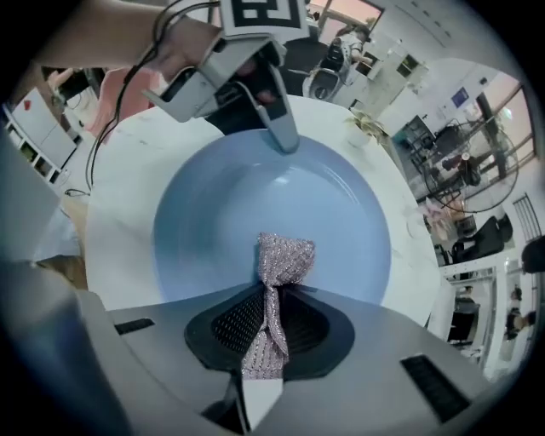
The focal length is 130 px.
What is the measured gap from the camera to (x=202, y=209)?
4.82 inches

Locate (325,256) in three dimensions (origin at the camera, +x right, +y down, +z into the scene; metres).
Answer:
(0.063, 0.045, 0.142)

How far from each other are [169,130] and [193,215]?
16.6cm

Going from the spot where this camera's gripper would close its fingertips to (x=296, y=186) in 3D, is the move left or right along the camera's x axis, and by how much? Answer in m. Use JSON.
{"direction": "right", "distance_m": 0.039}

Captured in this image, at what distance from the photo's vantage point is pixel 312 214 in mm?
156

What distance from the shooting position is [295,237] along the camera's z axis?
5.59 inches

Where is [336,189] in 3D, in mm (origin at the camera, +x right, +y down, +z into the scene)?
(93, -43, 171)

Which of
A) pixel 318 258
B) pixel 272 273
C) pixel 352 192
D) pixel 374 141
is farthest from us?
pixel 374 141

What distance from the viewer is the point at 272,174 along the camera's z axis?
0.159 meters

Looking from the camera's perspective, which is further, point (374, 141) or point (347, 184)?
point (374, 141)

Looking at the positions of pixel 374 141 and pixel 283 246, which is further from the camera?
pixel 374 141

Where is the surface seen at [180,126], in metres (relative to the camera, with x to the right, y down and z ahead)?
(-0.151, -0.151, 0.155)

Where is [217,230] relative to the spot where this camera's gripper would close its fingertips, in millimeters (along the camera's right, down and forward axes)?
(-50, -41, 20)

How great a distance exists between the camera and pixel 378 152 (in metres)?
0.280

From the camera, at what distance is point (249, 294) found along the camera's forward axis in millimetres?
84

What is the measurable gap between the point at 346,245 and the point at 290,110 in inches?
6.69

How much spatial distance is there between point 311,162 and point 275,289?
165mm

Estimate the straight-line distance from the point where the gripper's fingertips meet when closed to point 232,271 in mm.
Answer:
34

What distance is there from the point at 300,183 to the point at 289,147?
0.048m

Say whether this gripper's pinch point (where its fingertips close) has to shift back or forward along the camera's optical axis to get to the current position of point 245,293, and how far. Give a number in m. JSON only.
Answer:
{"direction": "back", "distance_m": 0.022}

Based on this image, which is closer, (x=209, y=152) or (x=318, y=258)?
(x=209, y=152)

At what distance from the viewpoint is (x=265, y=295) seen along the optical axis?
100 millimetres

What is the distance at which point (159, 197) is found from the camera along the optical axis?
4.67 inches

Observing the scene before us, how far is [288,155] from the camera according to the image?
0.164m

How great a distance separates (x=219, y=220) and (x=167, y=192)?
2.26 inches

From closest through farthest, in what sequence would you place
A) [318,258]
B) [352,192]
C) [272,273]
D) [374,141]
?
[272,273]
[318,258]
[352,192]
[374,141]
